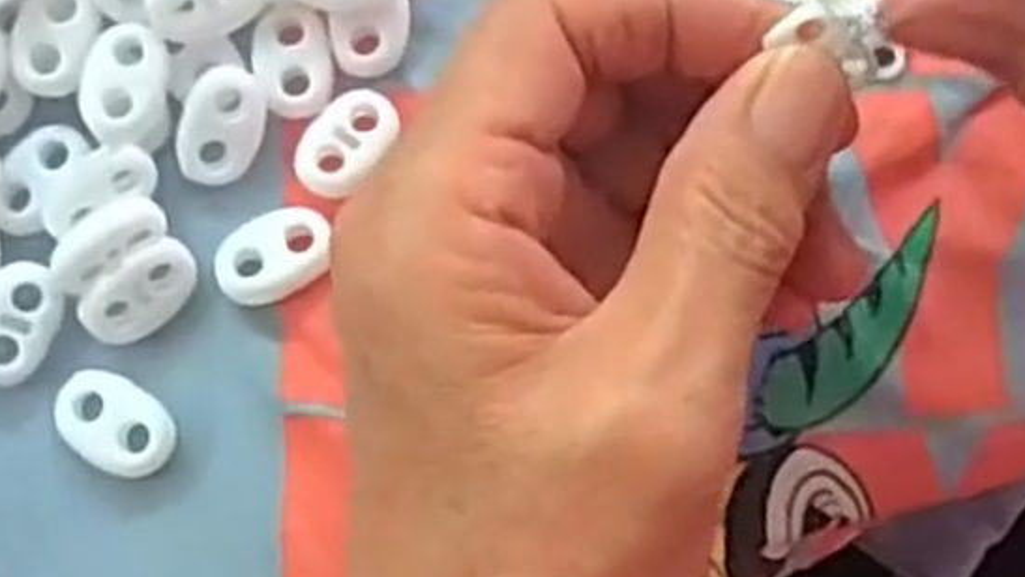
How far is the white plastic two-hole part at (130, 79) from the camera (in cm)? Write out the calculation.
Edges: (124, 22), (124, 144)
Physical size ≈ 2.3 cm
Size in the image = 144 - 22 = 122 px
Focal length ≈ 1440 px
Distance from the camera = focal length × physical size / size in the image = 1440 × 2.3 / 122 = 27.1 cm
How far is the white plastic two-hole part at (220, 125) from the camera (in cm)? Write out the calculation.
Edges: (220, 65), (220, 186)
Physical size ≈ 2.3 cm
Size in the image = 186 - 65 = 121 px
Distance from the camera = focal length × physical size / size in the image = 1440 × 2.3 / 121 = 27.4 cm
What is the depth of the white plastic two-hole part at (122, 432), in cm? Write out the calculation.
Edges: (59, 390), (169, 461)
Physical size ≈ 2.4 cm
Size in the image = √((169 - 59)² + (461 - 390)²) = 131 px
Distance from the camera = focal length × physical size / size in the image = 1440 × 2.4 / 131 = 26.4 cm
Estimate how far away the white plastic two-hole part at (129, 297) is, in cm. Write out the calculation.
Edges: (90, 334), (191, 252)
Physical size ≈ 2.4 cm
Size in the image = √((191 - 90)² + (334 - 252)²) = 130 px
Distance from the camera = focal length × physical size / size in the image = 1440 × 2.4 / 130 = 26.6 cm
